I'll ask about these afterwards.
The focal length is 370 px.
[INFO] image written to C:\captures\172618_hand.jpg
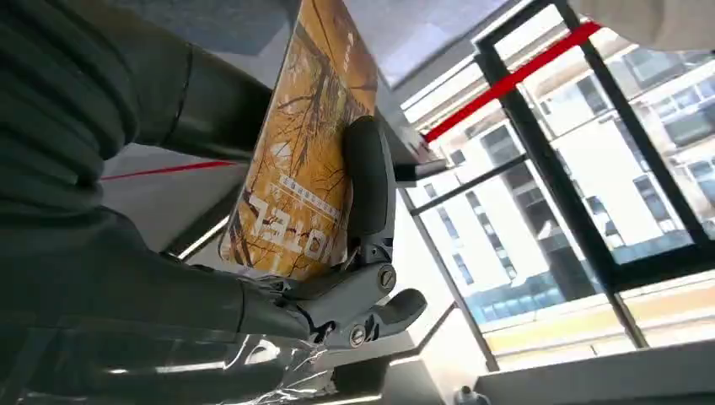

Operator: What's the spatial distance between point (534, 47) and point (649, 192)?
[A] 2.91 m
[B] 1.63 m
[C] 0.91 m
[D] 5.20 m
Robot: B
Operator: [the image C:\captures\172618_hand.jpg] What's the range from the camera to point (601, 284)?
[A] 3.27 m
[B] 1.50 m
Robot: A
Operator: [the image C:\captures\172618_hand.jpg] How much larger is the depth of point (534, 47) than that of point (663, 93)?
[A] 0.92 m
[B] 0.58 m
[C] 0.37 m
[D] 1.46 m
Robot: B
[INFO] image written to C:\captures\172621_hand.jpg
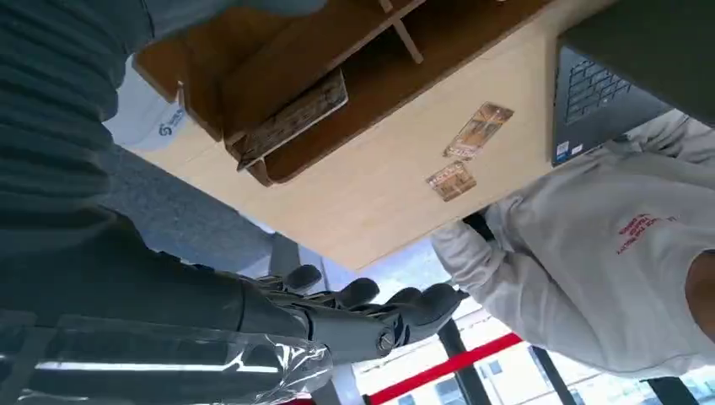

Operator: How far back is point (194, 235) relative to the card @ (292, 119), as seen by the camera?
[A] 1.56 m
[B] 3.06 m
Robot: A
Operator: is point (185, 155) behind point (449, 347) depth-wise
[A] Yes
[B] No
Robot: B
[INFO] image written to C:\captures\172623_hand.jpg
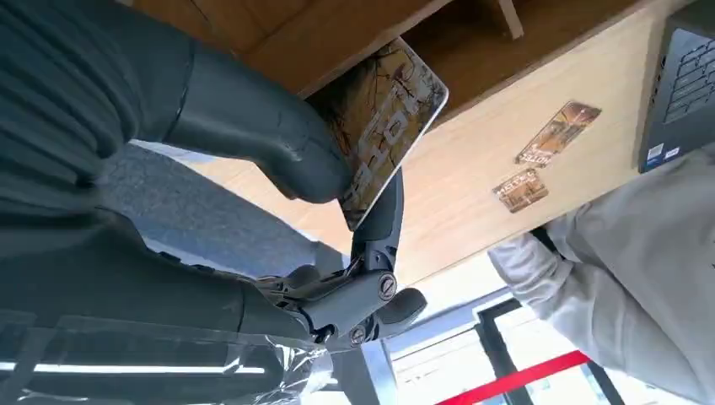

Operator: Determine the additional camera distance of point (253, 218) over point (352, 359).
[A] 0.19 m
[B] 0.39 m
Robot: B
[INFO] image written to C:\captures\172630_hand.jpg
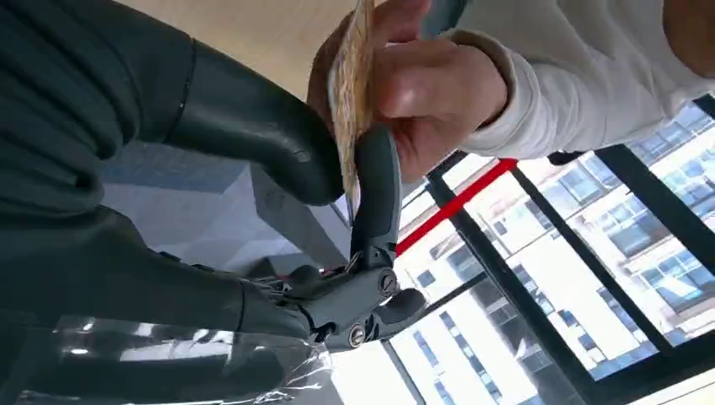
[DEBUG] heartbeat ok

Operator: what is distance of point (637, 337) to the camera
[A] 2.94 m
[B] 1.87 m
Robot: A
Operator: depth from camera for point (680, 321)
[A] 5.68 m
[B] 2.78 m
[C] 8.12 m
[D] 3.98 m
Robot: B
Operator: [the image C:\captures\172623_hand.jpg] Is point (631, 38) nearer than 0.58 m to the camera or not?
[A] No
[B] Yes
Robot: B
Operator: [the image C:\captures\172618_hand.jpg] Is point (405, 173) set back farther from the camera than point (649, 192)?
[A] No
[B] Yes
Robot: A
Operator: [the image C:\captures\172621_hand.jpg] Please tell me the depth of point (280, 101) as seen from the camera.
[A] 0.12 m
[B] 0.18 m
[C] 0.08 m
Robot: B
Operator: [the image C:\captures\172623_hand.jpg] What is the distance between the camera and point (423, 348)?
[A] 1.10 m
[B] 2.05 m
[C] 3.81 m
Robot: C
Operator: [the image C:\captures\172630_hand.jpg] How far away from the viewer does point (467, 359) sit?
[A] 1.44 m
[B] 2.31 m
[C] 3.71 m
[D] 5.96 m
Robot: C
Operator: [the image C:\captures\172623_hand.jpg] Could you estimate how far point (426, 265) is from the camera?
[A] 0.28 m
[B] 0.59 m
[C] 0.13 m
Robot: B
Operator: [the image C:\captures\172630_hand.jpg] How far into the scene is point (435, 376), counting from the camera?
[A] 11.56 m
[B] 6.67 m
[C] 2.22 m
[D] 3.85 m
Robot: D
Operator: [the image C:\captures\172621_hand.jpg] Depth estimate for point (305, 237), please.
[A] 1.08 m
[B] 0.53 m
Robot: B
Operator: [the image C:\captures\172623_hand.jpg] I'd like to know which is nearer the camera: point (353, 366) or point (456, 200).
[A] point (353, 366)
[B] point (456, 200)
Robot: B
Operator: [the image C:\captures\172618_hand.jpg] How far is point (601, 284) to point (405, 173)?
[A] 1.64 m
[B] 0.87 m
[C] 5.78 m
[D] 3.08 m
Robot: D
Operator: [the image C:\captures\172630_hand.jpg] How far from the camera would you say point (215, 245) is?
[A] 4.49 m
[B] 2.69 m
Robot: B
